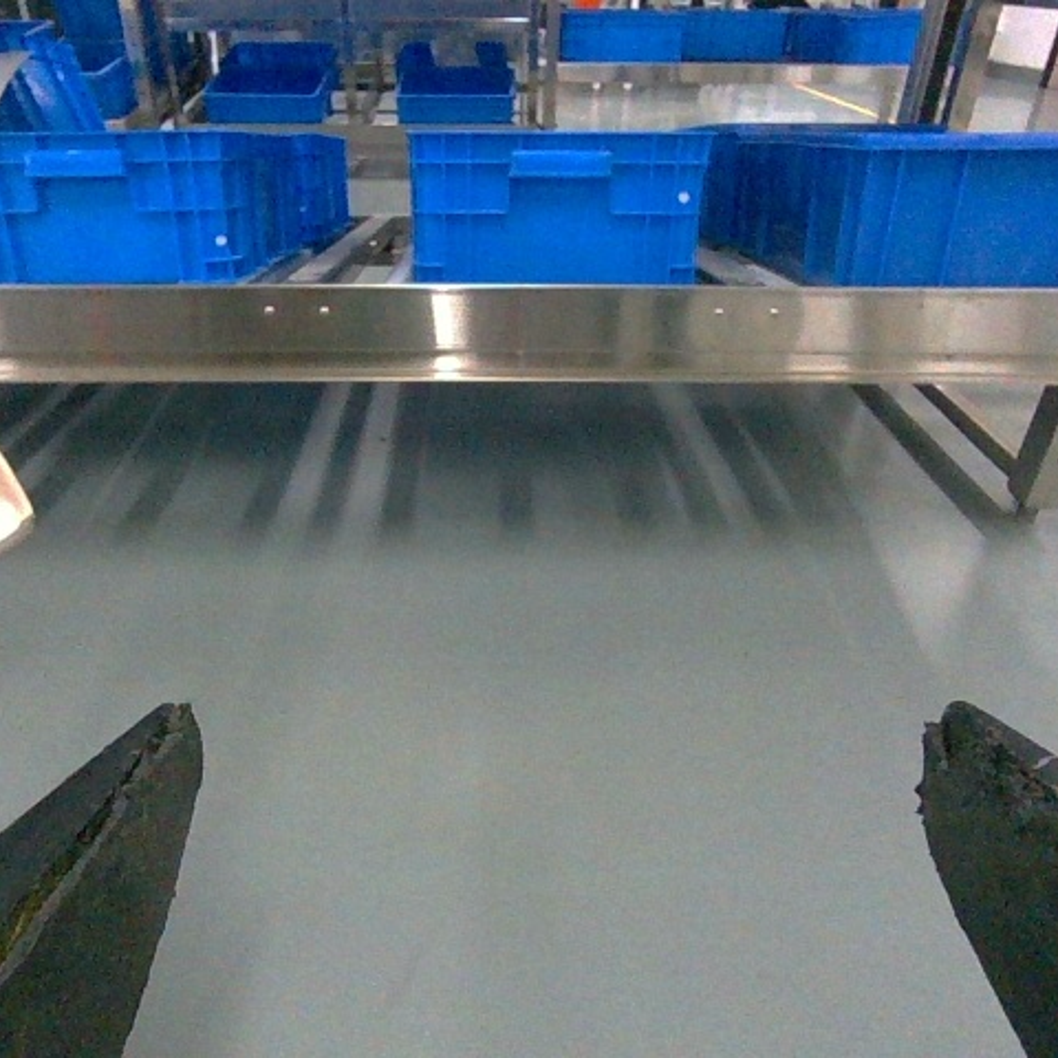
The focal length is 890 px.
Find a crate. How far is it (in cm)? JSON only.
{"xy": [512, 208], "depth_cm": 92.6}
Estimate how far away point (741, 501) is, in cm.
123.6
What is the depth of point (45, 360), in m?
0.93
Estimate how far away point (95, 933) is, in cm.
7.7
